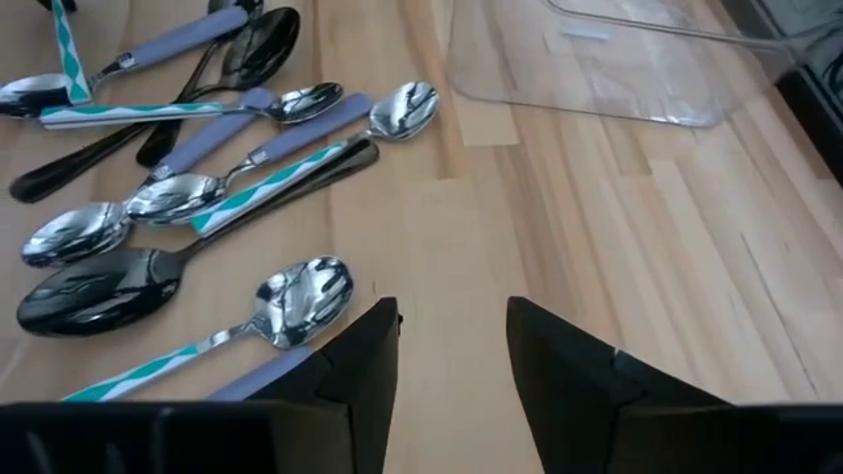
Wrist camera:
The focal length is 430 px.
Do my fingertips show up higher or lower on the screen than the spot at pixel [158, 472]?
higher
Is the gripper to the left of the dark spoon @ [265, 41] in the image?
nope
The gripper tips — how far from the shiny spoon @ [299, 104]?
about 0.225 m
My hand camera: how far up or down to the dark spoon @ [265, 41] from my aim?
0.081 m up
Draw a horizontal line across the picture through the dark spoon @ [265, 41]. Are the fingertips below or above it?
below
